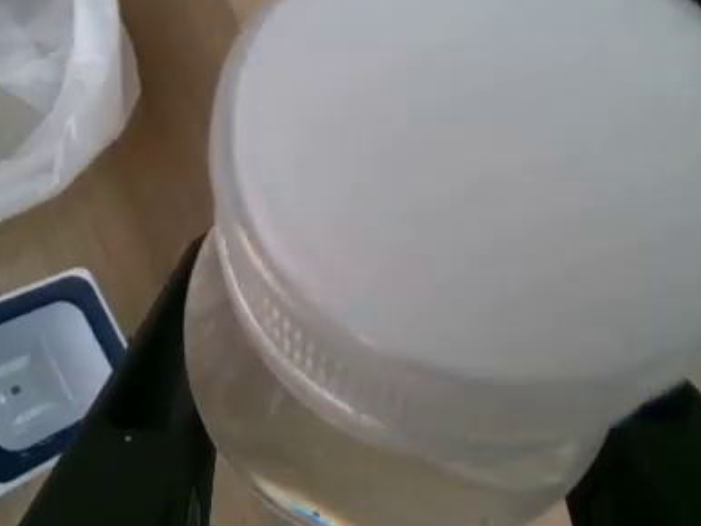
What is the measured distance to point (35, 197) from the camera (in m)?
0.336

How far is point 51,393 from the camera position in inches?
11.75

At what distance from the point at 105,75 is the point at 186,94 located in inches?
5.66

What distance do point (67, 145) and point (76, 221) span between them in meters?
0.069

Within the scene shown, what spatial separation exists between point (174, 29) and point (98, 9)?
15.1 cm

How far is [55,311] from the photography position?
311 millimetres

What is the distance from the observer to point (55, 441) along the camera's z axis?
29.2 centimetres

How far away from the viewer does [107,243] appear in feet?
1.357

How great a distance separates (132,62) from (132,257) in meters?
0.143

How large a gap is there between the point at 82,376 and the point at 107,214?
0.152 metres

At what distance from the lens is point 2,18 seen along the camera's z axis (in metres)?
0.413

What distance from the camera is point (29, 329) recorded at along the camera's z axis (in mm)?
302

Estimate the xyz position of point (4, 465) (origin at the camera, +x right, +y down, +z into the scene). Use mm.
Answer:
(-170, 99, 276)

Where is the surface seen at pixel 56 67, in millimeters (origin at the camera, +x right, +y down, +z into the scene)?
(-214, -142, 419)

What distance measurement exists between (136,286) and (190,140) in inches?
5.89

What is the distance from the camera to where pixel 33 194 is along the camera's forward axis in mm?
335

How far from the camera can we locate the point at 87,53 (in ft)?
1.251

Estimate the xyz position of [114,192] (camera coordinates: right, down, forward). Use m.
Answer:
(-0.177, -0.053, 0.432)
